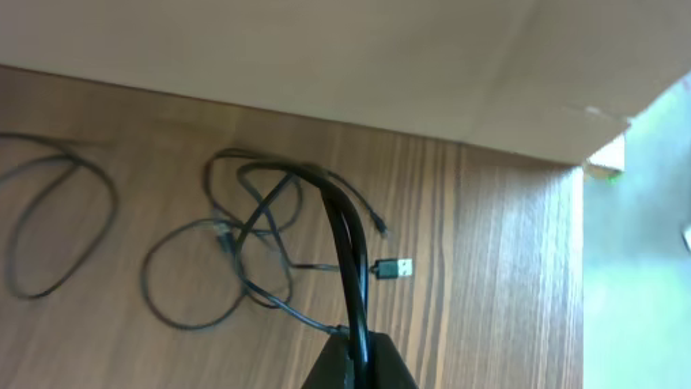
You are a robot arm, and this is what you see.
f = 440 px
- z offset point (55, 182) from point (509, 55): 14.5 cm
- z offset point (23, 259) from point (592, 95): 8.9 cm
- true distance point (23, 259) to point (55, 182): 8.5 cm
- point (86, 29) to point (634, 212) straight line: 151.7 cm
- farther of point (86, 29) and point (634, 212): Point (634, 212)
